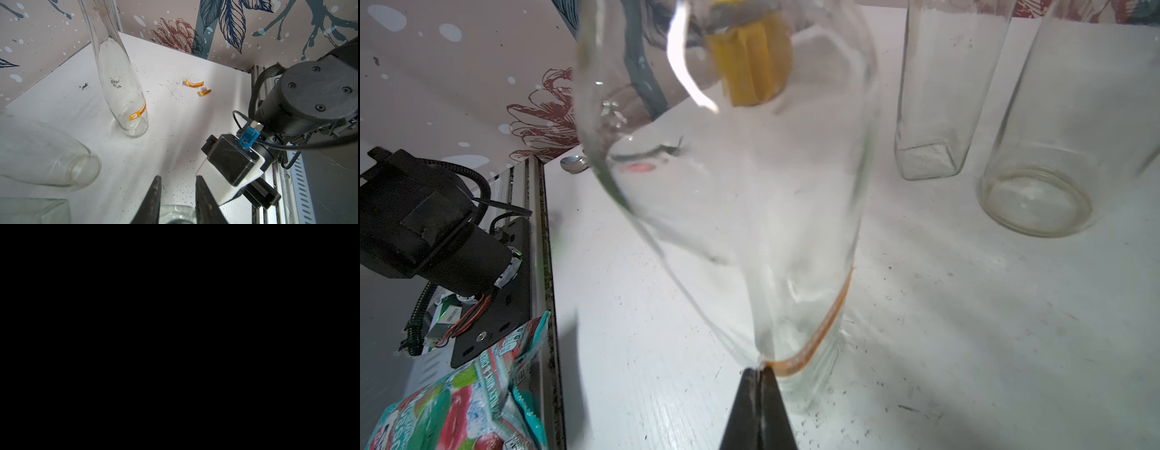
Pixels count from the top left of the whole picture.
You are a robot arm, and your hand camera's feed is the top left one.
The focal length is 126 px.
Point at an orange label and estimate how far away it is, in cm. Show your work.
Location: (137, 113)
Edges: (130, 120), (146, 105)
Size in pixels = √((146 − 130)² + (120 − 105)²) = 22 px
Physical size ≈ 4.6 cm
Depth = focal length × physical size / size in pixels = 126 × 4.6 / 22 = 26.3 cm
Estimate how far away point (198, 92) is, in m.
0.46
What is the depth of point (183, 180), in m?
0.31
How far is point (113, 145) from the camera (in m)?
0.33
